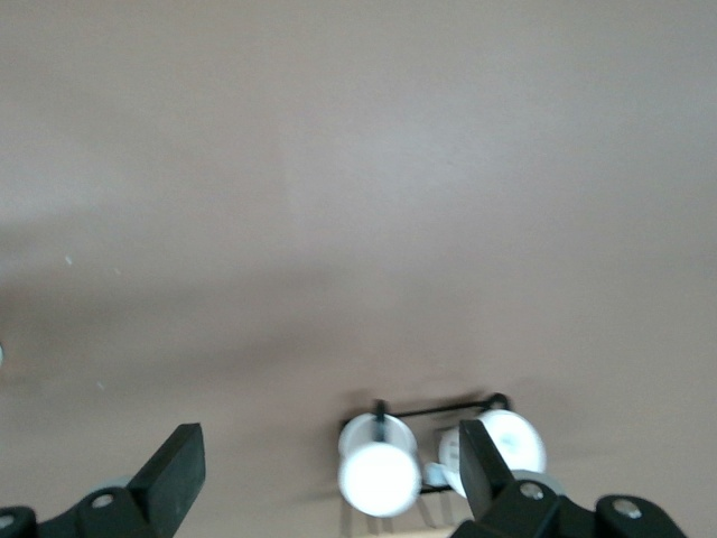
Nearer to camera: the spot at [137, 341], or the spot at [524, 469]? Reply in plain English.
The spot at [524, 469], I think.
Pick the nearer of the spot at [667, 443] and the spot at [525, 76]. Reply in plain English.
I'd say the spot at [525, 76].
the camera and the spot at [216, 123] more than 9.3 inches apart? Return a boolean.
true
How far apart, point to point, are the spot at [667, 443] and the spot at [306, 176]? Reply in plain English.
26.4 inches or so.
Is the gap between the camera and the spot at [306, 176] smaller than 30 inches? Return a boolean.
true
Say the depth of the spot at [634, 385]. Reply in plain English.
Its depth is about 25.2 inches.
